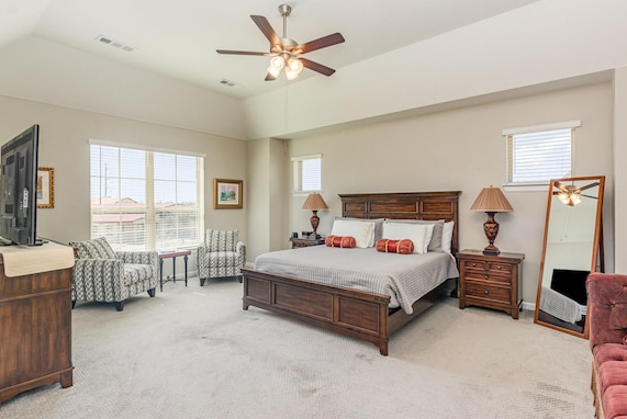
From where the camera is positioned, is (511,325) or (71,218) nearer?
(511,325)

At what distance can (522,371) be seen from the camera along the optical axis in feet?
8.90

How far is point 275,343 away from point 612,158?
4223mm

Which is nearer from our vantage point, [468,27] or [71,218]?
[468,27]

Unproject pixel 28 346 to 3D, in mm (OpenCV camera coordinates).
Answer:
(-1999, 955, 2441)

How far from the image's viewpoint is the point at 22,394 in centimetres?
252

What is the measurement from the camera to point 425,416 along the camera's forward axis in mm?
2181

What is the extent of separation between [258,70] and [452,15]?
283 centimetres

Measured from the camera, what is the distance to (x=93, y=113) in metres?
5.13

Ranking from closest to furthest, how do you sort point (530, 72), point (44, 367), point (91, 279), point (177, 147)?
1. point (44, 367)
2. point (530, 72)
3. point (91, 279)
4. point (177, 147)

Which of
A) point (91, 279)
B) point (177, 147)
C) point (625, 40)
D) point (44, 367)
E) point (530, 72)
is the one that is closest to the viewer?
point (44, 367)

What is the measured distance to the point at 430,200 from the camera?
4963 mm

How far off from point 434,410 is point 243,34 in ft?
13.7

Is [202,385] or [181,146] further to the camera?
[181,146]

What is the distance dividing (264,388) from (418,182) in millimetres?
3795

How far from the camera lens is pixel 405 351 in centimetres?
313

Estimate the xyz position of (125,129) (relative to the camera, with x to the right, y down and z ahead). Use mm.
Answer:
(-3036, -1298, 5480)

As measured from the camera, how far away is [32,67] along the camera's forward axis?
14.0 feet

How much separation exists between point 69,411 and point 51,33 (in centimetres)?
408

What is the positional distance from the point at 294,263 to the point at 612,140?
3.88m

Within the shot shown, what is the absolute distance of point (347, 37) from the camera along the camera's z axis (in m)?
3.94

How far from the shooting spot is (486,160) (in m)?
4.51

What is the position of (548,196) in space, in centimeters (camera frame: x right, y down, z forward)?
(286, -16, 393)
